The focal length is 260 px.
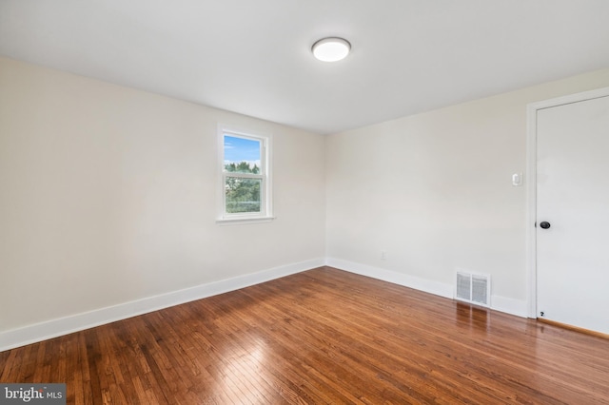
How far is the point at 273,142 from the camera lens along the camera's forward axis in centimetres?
403

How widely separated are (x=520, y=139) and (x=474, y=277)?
5.32 feet

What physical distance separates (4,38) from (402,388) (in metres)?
3.74

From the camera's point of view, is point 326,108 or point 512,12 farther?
point 326,108

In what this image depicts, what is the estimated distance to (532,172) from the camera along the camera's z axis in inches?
106

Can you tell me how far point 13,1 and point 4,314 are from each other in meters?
2.32

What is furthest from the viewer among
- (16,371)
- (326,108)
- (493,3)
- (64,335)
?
(326,108)

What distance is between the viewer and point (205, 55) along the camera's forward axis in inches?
82.7

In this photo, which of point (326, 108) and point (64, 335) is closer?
point (64, 335)

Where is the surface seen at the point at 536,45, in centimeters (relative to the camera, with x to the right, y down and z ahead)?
(175, -119, 195)

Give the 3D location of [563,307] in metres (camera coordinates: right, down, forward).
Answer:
(2.54, 1.03, 2.53)

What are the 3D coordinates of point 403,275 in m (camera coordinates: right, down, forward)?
(1.44, 1.05, 3.74)

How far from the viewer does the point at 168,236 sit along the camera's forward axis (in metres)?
3.02

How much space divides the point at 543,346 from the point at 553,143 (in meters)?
1.92

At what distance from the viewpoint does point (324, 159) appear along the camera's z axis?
4828 mm

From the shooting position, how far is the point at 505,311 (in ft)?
9.34

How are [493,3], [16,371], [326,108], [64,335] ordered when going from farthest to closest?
[326,108], [64,335], [16,371], [493,3]

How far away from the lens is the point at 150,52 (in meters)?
2.06

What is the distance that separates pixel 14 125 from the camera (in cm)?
217

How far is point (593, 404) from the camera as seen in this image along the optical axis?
1.57 m

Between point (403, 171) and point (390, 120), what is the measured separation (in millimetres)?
800

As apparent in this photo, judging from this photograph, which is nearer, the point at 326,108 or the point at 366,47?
the point at 366,47

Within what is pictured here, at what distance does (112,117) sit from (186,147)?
76 cm
